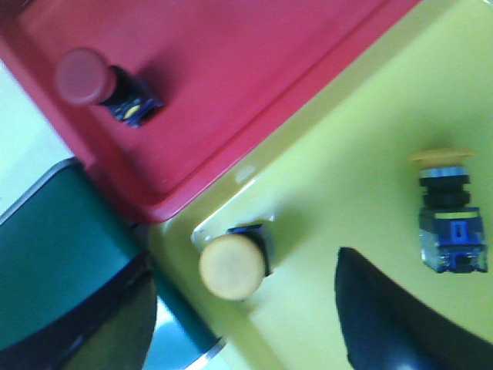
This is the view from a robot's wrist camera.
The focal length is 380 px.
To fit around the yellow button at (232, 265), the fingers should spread 3.7 cm.
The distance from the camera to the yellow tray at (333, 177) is 28.1 cm.
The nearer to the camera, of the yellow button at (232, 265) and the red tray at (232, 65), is the yellow button.
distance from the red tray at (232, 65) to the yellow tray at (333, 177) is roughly 11.7 cm
